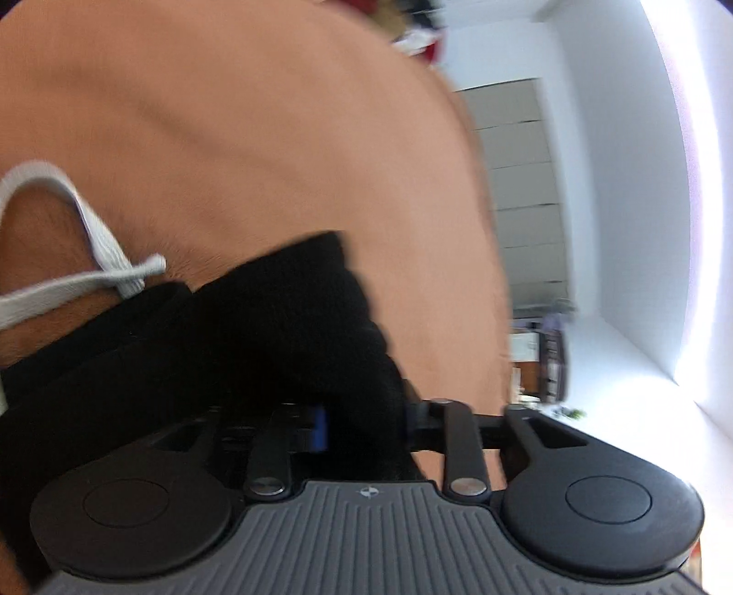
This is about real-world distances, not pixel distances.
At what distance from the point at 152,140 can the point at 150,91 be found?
0.03m

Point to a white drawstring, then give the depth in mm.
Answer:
[91, 238], 98 mm

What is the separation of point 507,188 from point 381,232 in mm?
3116

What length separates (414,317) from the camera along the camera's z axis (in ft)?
1.30

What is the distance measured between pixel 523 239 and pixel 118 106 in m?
3.46

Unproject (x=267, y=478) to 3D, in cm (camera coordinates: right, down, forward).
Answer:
(-2.2, 3.8, 6.5)

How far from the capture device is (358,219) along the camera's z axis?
28.9 centimetres

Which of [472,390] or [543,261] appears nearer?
[472,390]

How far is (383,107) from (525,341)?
242.8 cm

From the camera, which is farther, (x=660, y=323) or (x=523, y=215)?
(x=523, y=215)

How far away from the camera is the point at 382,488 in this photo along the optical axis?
0.06m

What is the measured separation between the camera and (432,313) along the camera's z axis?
0.46 meters

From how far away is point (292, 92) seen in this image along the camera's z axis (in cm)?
21.2

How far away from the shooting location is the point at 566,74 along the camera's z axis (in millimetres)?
2292

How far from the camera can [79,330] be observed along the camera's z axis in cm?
9.3

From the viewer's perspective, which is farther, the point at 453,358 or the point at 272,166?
the point at 453,358

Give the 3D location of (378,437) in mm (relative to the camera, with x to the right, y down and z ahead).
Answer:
(2, 45, 111)

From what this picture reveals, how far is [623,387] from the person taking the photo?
6.907 ft
